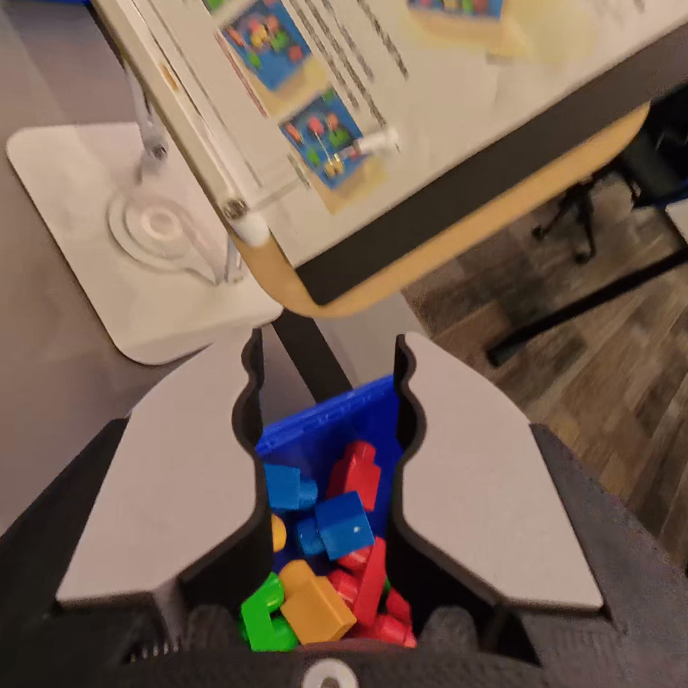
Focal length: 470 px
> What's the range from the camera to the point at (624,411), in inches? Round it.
92 inches
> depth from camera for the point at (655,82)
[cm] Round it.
25 centimetres
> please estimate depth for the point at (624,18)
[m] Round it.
0.25 metres
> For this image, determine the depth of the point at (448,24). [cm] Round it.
26 centimetres
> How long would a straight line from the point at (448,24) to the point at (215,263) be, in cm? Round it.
26 centimetres
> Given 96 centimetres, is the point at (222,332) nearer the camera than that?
yes
